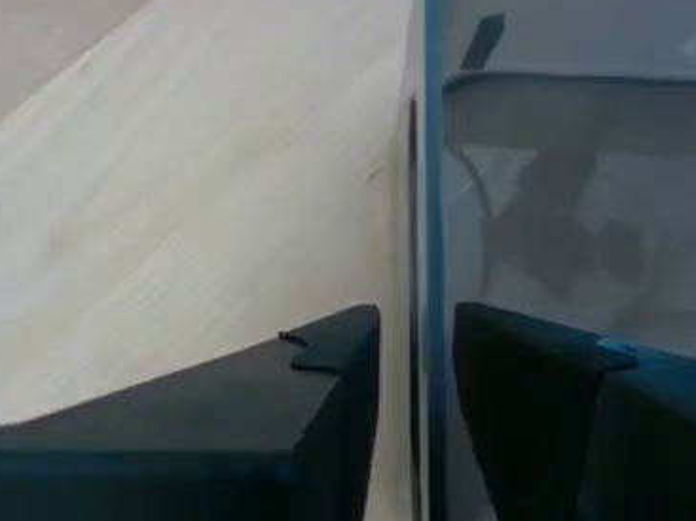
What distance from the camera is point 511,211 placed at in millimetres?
144

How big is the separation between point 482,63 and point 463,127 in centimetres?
1.8

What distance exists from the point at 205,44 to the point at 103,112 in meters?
0.027

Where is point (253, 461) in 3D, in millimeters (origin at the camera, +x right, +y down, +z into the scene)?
(-6, 13, 39)

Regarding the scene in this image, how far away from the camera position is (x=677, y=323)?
0.143 meters

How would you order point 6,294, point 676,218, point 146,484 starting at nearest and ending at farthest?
point 146,484, point 6,294, point 676,218

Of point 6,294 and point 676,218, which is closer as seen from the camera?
point 6,294

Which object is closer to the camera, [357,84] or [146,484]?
[146,484]

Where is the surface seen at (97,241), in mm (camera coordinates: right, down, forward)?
(-52, -4, 128)

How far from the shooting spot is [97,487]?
0.038 metres

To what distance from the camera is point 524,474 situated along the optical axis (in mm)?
79

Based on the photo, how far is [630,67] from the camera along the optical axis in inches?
6.04

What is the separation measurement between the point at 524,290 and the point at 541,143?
0.037 meters

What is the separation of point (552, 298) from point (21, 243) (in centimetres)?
11.6

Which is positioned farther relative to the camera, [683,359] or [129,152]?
[129,152]

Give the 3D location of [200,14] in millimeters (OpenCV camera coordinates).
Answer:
(-33, -55, 135)

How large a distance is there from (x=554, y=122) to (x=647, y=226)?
34mm

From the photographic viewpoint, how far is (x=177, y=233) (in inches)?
5.09

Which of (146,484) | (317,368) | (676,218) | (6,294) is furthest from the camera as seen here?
(676,218)

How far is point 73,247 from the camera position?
5.02 inches

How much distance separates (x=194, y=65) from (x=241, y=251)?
0.043 meters

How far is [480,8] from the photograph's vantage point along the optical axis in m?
0.148

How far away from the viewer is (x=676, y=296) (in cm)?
14.4
